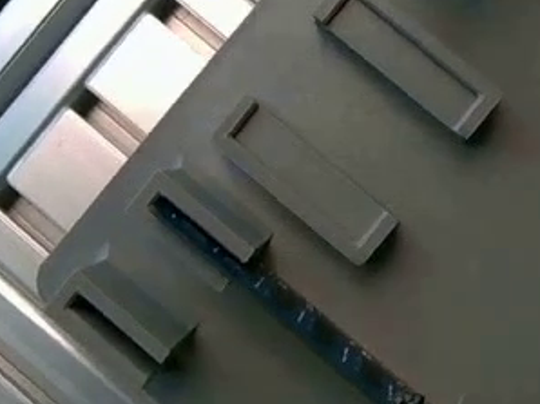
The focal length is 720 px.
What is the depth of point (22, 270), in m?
0.227
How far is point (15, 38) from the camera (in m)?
0.228
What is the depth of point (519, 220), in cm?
21.5
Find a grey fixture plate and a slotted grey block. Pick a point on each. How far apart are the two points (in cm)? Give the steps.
Grey fixture plate: pixel (490, 303), depth: about 21.5 cm
Slotted grey block: pixel (377, 31), depth: about 20.9 cm
Offset across the image: about 8.7 cm
Depth offset = 21.5 - 20.9 = 0.6 cm
Total distance = sqrt(offset across the image^2 + depth offset^2) = sqrt(8.7^2 + 0.6^2) = 8.7 cm
